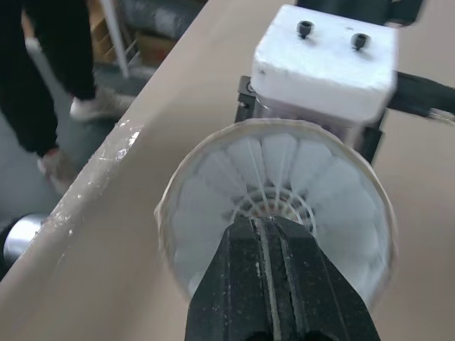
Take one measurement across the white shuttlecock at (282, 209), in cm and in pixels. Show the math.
Actual span ≈ 7.0 cm
Endpoints: (159, 203), (393, 215)
Apparent span = √((393 - 159)² + (215 - 203)²) = 234 px
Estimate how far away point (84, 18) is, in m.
0.938
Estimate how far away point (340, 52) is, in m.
0.118
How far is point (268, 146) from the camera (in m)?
0.112
